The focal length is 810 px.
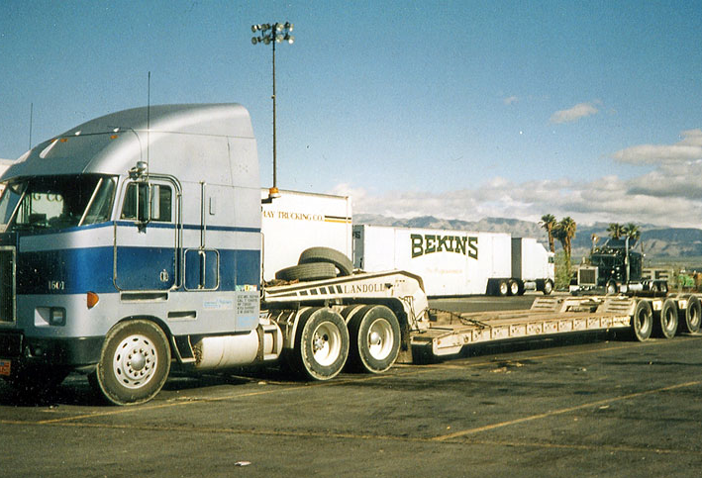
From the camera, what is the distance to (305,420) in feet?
29.8

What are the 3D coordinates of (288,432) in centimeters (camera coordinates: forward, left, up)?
(835, 65, -202)

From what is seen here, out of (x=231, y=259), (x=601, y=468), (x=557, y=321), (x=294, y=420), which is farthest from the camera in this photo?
(x=557, y=321)

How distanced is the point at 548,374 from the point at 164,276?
21.1 feet

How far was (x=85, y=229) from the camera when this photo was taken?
31.3ft

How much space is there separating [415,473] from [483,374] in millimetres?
6746

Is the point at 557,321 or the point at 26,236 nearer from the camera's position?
the point at 26,236

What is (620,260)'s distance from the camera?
3872 centimetres

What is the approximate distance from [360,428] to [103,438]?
265 cm

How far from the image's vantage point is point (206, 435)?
8.21m

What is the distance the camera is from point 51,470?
671cm

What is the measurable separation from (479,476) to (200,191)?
19.3ft

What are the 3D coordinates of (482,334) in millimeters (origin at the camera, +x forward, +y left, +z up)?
(14763, -2414, -1743)

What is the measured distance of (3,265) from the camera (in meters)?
10.0

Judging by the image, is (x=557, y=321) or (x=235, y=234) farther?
(x=557, y=321)

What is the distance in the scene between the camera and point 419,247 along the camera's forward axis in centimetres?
4422

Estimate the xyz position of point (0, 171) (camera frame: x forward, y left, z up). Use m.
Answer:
(19.46, 8.50, 1.63)

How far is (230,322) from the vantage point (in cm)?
1111

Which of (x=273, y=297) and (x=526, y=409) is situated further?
(x=273, y=297)

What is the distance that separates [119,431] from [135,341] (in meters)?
1.80

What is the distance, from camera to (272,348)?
11868 mm

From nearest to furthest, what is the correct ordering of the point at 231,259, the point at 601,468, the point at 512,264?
the point at 601,468
the point at 231,259
the point at 512,264

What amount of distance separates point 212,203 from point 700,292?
64.8 metres
